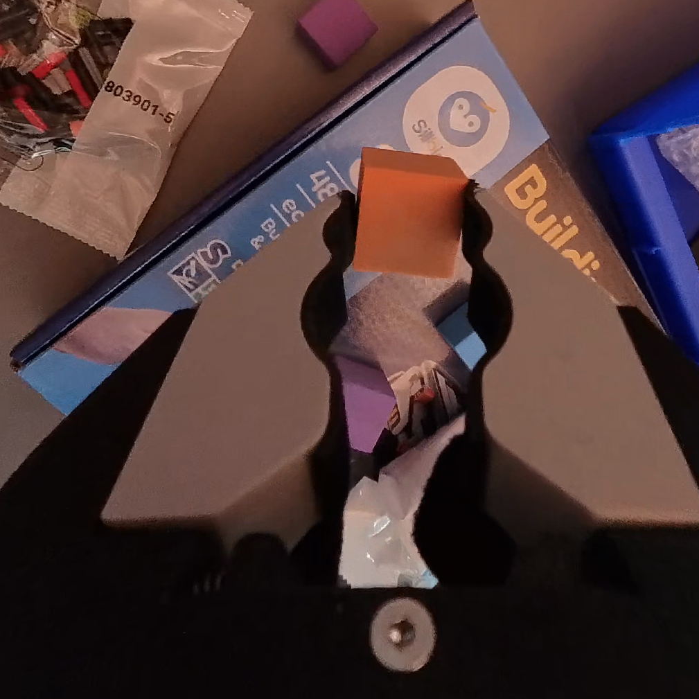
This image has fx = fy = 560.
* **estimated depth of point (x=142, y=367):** 9 cm
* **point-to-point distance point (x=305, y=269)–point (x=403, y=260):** 4 cm
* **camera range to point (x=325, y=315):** 10 cm
